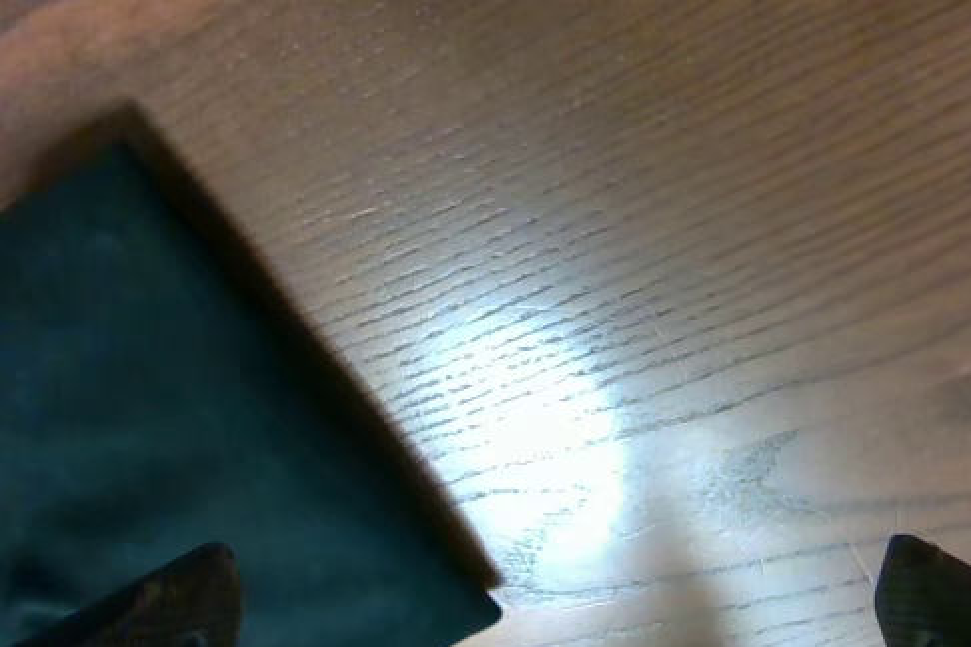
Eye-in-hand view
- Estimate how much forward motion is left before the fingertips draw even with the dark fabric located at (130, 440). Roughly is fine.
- Around 111 mm.
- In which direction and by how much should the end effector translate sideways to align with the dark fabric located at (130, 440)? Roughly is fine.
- Left 142 mm.
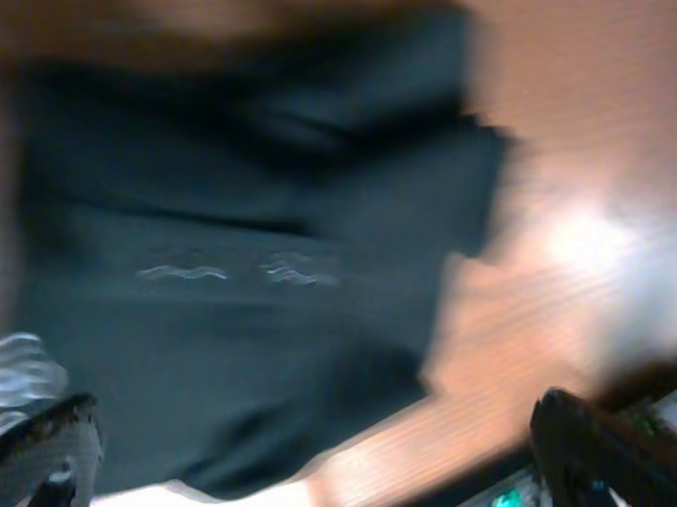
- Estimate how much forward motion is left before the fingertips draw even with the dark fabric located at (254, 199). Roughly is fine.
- Around 121 mm.
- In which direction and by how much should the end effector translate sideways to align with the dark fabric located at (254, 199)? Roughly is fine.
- Left 28 mm.
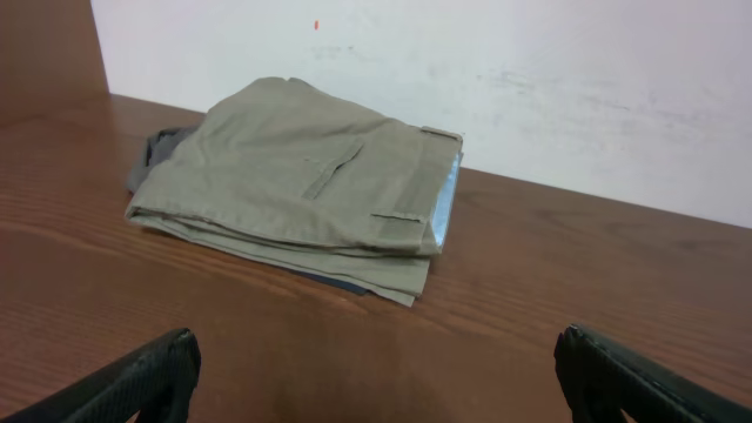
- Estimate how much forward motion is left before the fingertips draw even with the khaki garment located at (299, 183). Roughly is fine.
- Around 273 mm.
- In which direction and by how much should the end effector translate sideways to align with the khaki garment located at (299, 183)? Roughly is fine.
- Left 77 mm.
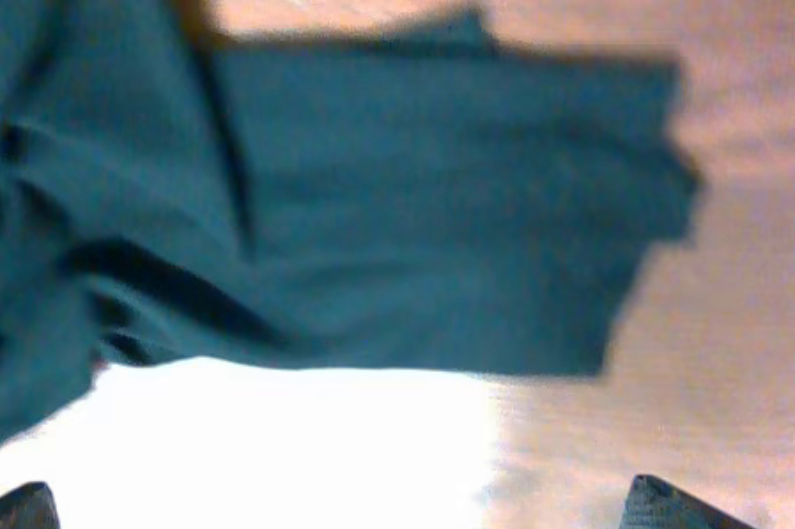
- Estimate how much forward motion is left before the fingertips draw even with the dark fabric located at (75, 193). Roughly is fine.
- Around 229 mm.
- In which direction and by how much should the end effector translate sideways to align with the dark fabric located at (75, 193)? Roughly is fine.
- Left 138 mm.
